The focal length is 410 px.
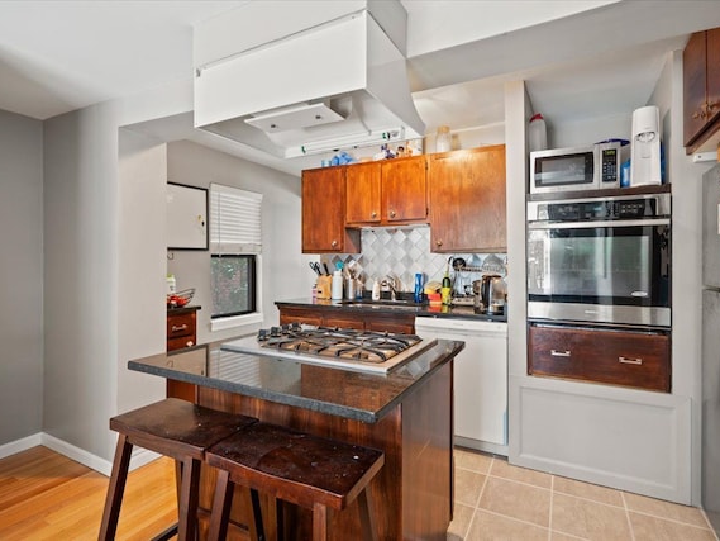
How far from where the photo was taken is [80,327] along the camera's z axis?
2733 millimetres

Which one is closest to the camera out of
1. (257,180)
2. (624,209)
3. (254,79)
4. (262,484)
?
(262,484)

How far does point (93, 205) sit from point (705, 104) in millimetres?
3367

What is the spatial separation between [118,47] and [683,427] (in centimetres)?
342

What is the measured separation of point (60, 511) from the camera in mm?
2189

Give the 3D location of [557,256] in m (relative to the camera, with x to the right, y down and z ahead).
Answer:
(1.21, -0.08, 2.44)

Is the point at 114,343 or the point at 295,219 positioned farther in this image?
the point at 295,219

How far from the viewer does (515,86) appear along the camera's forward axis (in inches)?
97.8

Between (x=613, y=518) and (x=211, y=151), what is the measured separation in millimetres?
4035

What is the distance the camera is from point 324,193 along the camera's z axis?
364 centimetres

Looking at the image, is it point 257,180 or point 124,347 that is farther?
point 257,180

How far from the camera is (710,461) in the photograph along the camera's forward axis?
75.9 inches

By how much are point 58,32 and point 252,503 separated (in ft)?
6.94

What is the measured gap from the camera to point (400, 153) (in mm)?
3366

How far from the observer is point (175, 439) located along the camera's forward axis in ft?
4.48

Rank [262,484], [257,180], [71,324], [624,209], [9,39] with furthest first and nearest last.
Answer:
1. [257,180]
2. [71,324]
3. [624,209]
4. [9,39]
5. [262,484]

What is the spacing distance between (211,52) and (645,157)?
230cm

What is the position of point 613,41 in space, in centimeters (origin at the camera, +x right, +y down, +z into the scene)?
(89, -80, 139)

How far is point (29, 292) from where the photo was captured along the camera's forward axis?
2896 millimetres

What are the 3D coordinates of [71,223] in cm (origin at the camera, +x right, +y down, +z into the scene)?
(-194, -32, 279)

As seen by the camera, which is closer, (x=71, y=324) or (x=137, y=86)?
(x=137, y=86)

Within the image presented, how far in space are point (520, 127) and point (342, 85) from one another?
164cm

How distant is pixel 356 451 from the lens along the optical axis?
1.25 m
